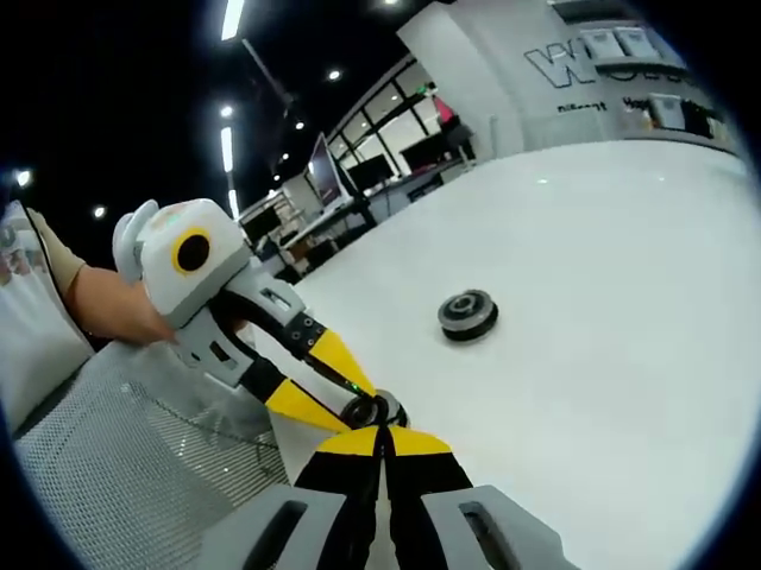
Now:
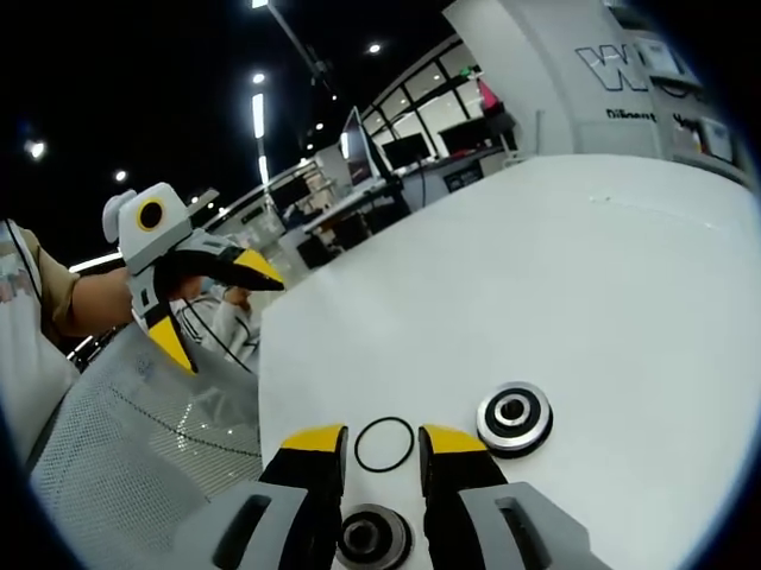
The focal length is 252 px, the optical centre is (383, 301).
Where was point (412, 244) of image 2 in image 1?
[380, 244]
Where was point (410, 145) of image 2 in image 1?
[374, 167]
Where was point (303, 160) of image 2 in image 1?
[272, 192]
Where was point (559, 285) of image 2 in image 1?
[497, 242]
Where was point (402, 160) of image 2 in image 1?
[367, 183]
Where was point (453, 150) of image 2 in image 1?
[415, 167]
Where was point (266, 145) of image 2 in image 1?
[236, 179]
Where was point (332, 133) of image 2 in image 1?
[298, 162]
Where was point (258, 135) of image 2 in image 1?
[227, 169]
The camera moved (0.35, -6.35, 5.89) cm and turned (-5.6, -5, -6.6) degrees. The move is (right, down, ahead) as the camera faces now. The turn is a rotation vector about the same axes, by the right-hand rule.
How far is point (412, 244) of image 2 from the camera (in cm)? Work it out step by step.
Same point in image 1: (380, 244)
Lens distortion: small
Corrected for the turn = (380, 244) rotated by (5.6, 5, 6.6) degrees = (410, 219)
Disparity in y = 219 - 244 = -25 px
Pixels from centre = 219 - 301 = -82 px
Depth = (focal length * move down - pixels from centre * move ahead) / disparity = (252 * (-6.35) - (-82) * 5.89) / (-25) = (-1600.2 - (-482.98)) / (-25) = -1117.22 / (-25) = 44.7 cm
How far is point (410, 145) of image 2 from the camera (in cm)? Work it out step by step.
Same point in image 1: (374, 167)
Lens distortion: too large to triangulate
Depth by eye: about 221.9 cm
